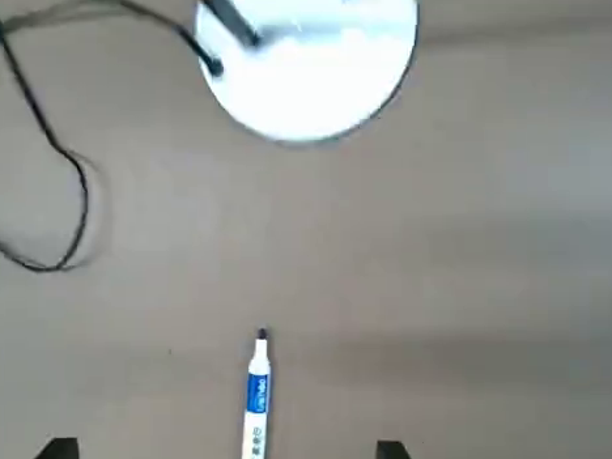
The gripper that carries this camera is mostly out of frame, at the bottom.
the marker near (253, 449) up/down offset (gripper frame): 8.9 cm down.
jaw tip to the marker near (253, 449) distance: 20.7 cm.
